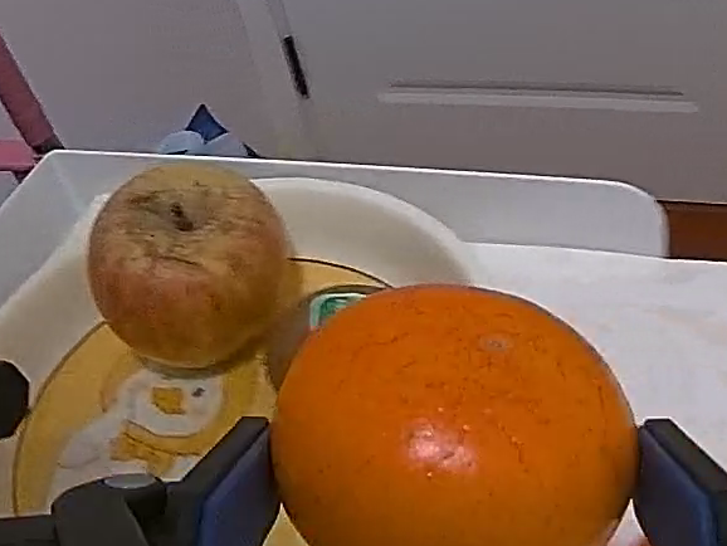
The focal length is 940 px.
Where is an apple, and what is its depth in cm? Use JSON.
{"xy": [188, 249], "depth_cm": 29.8}
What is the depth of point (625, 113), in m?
1.376
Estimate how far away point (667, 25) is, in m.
1.250
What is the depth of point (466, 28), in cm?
135.1
